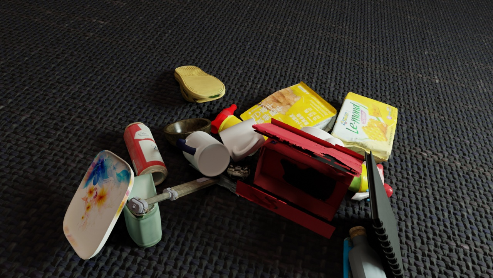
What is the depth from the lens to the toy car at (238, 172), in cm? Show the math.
Edges: (226, 170), (250, 173)
Actual size across the line of sight ~ 5.6 cm
Size in pixels = sqrt((250 - 226)**2 + (173 - 170)**2) = 24 px
Focal length ~ 350 px
Depth = focal length * actual size / size in pixels = 350 * 5.6 / 24 = 81.7 cm
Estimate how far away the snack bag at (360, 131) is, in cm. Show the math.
Edges: (337, 116), (394, 138)
Actual size across the line of sight ~ 17.2 cm
Size in pixels = sqrt((394 - 337)**2 + (138 - 116)**2) = 61 px
Depth = focal length * actual size / size in pixels = 350 * 17.2 / 61 = 98.7 cm
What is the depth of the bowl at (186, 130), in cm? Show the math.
Edges: (165, 137), (210, 121)
Actual size across the line of sight ~ 12.2 cm
Size in pixels = sqrt((210 - 165)**2 + (137 - 121)**2) = 48 px
Depth = focal length * actual size / size in pixels = 350 * 12.2 / 48 = 89.0 cm
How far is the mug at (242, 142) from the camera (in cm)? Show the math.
Edges: (222, 141), (256, 122)
Actual size across the line of sight ~ 9.1 cm
Size in pixels = sqrt((256 - 222)**2 + (141 - 122)**2) = 39 px
Depth = focal length * actual size / size in pixels = 350 * 9.1 / 39 = 81.7 cm
